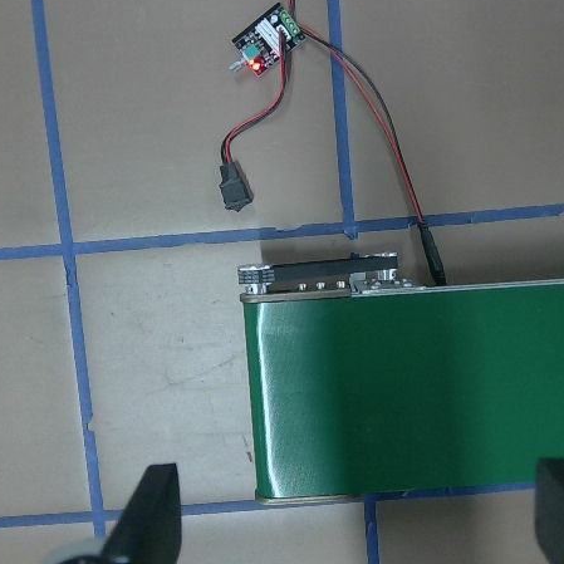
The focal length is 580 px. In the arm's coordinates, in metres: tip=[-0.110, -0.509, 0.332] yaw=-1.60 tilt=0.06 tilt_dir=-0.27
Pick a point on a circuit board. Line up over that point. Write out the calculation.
Circuit board: pixel (258, 42)
Going straight down, the gripper lands at: (322, 322)
Gap right in the picture ≈ -0.045 m
Gap up in the picture ≈ 0.221 m
Picture right, in the arm's axes = (cos(yaw), sin(yaw)) = (cos(-1.60), sin(-1.60)) = (-0.029, -1.000)
Picture up, in the arm's axes = (-sin(yaw), cos(yaw)) = (1.000, -0.029)
Move = gap right · picture right + gap up · picture up = -0.045 · (-0.029, -1.000) + 0.221 · (1.000, -0.029) = (0.222, 0.039) m
Goal = tip + move = (-0.110, -0.509) + (0.222, 0.039) = (0.112, -0.470) m
Length of the move = √(0.222² + 0.039²) = 0.225 m
Already lined up (within 0.02 m)? 0.225 ≥ 0.02, so no
